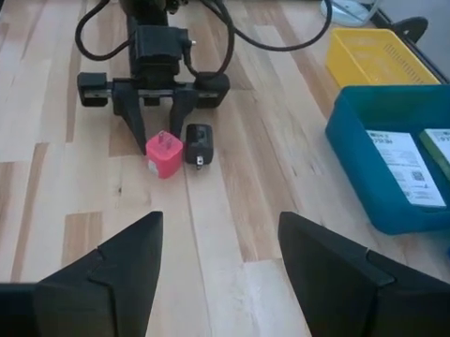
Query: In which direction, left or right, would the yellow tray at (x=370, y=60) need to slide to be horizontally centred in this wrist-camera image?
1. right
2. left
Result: 2
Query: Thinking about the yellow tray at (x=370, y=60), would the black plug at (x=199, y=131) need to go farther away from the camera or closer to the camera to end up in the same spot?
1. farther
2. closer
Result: 1
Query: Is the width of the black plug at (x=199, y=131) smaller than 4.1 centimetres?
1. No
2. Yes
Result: 2
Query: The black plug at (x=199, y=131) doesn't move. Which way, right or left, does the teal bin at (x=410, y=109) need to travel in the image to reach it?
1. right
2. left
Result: 2
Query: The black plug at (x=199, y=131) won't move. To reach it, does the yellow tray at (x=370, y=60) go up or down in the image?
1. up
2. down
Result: 2
